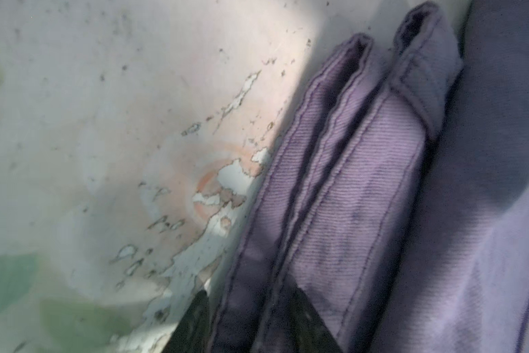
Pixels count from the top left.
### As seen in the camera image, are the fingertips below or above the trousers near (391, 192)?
Below.

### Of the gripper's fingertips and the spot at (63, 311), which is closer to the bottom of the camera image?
The spot at (63, 311).

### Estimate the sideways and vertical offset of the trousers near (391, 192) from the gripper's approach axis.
6.0 centimeters right; 3.0 centimeters up.

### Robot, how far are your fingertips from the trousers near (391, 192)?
7.0 centimeters.

